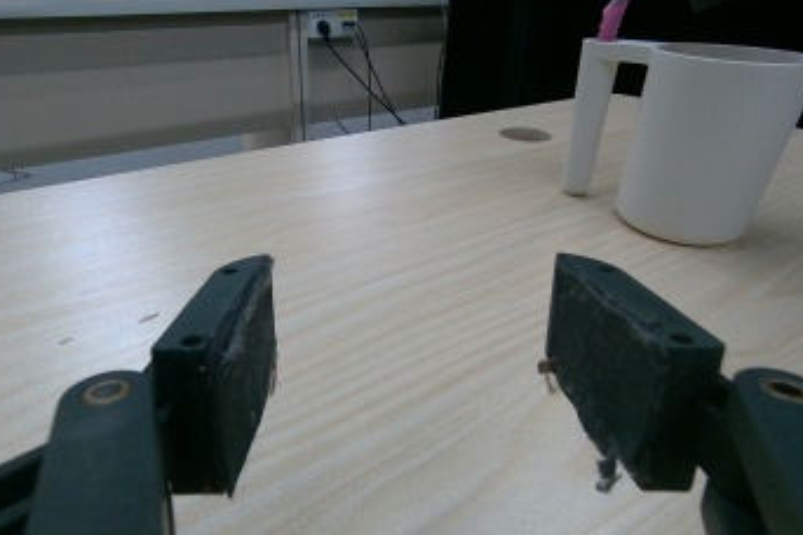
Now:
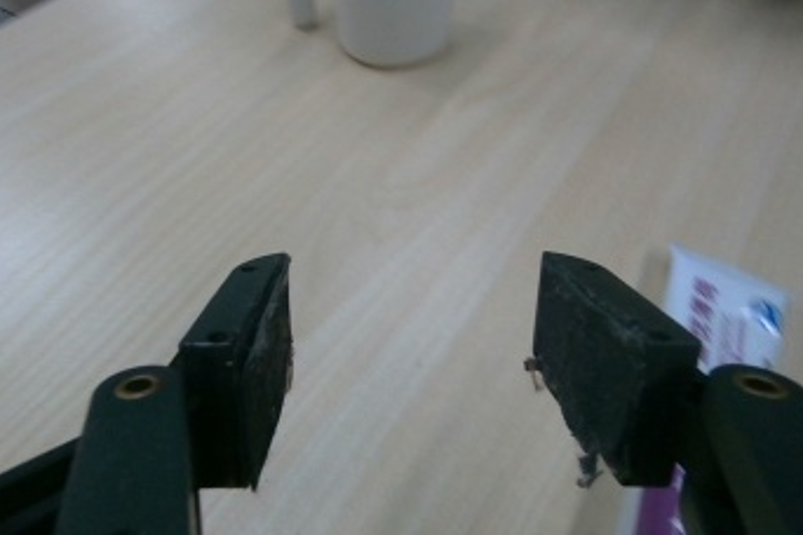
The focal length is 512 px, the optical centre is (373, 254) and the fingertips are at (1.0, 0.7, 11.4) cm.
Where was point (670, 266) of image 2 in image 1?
out of view
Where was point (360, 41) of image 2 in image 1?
[642, 209]
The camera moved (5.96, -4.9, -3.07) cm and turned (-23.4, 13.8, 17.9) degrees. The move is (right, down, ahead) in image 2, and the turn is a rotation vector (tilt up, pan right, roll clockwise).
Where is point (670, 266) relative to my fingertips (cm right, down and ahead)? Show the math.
Match in image 1: out of view, so can't triangulate
Depth by eye ≈ 21.6 cm
Right of the camera ≈ 12.7 cm
Down from the camera ≈ 0.5 cm
From the fingertips = (right, down, depth) − fingertips = (12.7, 0.5, 21.6) − (1.0, 0.7, 11.4) = (11.7, -0.2, 10.2) cm
Between the fingers? no
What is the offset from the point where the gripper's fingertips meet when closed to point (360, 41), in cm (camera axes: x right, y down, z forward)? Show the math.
Match in image 1: (642, 209)
Lens distortion: small
Corrected for the turn = (642, 209) rotated by (23.4, -13.8, -17.9) degrees = (467, -77)
Parallax in y = -77 − 41 = -118 px
Pixels from centre = -77 − 254 = -331 px
Depth = (focal length × move down − pixels from centre × move ahead) / parallax = (512 × (-4.9) − (-331) × (-3.07)) / (-118) = (-2508.8 − 1016.17) / (-118) = -3524.97 / (-118) = 29.9 cm
Right of the camera = (x − centre x) × depth / focal length = (360 − 373) × 29.9 / 512 = -0.8 cm
Down from the camera = (y − centre y) × depth / focal length = (41 − 254) × 29.9 / 512 = -12.4 cm
From the fingertips = (right, down, depth) − fingertips = (-0.8, -12.4, 29.9) − (1.0, 0.7, 11.4) = (-1.8, -13.1, 18.5) cm
Between the fingers? no
